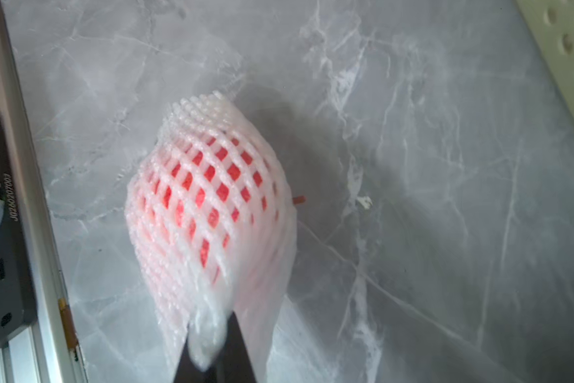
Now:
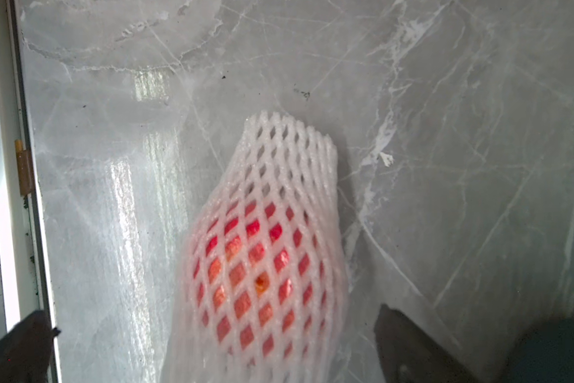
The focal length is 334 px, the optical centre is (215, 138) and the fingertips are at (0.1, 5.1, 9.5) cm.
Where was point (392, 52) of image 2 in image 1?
[334, 104]
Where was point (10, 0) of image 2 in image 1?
[40, 186]
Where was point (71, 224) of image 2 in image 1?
[107, 364]
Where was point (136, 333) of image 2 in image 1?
out of view
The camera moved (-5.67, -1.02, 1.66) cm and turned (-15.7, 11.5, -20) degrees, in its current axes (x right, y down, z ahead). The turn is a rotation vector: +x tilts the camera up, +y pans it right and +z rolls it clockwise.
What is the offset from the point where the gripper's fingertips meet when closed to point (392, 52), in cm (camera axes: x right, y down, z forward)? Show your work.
Match in image 1: (334, 104)
Lens distortion: small
With the camera's turn undone = (334, 104) rotated by (15.7, -11.5, 20) degrees = (288, 45)
Parallax in x = 288 − 392 = -104 px
Pixels from centre = 288 − 215 = 73 px
Depth = (focal length × move right − pixels from centre × move ahead) ÷ parallax = (334 × (-5.67) − 73 × 1.66) ÷ (-104) = (-1893.78 − 121.18) ÷ (-104) = -2014.96 ÷ (-104) = 19.4 cm
Right of the camera ≈ 10.4 cm
Down from the camera ≈ -4.7 cm
Offset = (right, down, depth) − fingertips = (10.4, -4.7, 19.4) − (0.1, 5.1, 9.5) = (10.3, -9.8, 9.9) cm
Between the fingers? no
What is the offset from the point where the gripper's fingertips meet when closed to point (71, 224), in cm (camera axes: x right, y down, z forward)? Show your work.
Match in image 1: (107, 364)
Lens distortion: small
With the camera's turn undone = (107, 364) rotated by (15.7, -11.5, 20) degrees = (-10, 208)
Parallax in x = -10 − 71 = -81 px
Pixels from centre = -10 − 215 = -225 px
Depth = (focal length × move right − pixels from centre × move ahead) ÷ parallax = (334 × (-5.67) − (-225) × 1.66) ÷ (-81) = (-1893.78 − (-373.5)) ÷ (-81) = -1520.28 ÷ (-81) = 18.8 cm
Right of the camera ≈ -8.1 cm
Down from the camera ≈ 4.5 cm
Offset = (right, down, depth) − fingertips = (-8.1, 4.5, 18.8) − (0.1, 5.1, 9.5) = (-8.2, -0.6, 9.3) cm
Between the fingers? no
